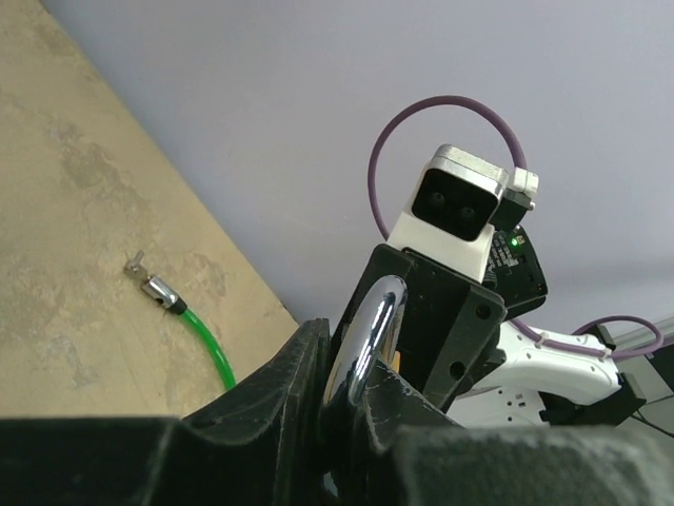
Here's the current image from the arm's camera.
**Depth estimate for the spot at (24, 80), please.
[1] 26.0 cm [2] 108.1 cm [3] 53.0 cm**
3

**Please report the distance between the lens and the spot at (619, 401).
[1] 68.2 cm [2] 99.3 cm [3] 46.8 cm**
3

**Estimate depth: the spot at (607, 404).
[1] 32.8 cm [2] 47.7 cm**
2

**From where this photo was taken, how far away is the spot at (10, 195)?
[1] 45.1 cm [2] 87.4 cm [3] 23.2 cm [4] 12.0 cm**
1

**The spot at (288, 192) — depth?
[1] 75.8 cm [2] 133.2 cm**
1

